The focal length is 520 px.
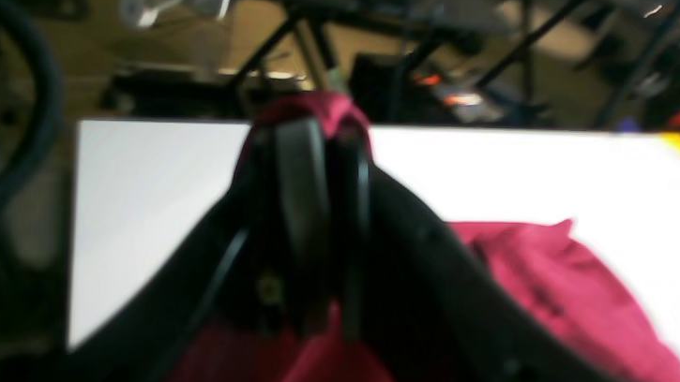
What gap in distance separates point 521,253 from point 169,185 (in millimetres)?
317

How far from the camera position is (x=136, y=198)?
0.409 metres

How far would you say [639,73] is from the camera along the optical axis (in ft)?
2.641

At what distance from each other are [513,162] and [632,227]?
0.485 ft

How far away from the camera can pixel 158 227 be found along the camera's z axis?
0.390 m

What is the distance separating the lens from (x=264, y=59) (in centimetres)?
140.4

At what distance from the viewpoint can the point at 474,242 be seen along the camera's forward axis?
478 millimetres

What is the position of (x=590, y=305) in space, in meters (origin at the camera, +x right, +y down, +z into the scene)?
(0.215, 0.099, 0.448)

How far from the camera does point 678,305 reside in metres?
0.490

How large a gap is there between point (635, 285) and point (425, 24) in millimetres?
412

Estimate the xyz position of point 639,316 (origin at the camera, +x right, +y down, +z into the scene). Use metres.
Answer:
(0.261, 0.111, 0.455)

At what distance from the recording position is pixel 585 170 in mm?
668

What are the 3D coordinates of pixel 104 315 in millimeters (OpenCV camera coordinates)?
(-150, 79, 320)

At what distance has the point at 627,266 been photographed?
518mm

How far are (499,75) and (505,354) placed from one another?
1.654 metres

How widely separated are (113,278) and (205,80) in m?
1.239

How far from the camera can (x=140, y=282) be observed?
347 millimetres

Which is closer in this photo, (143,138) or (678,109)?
(143,138)

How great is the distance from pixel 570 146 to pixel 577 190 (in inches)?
4.61
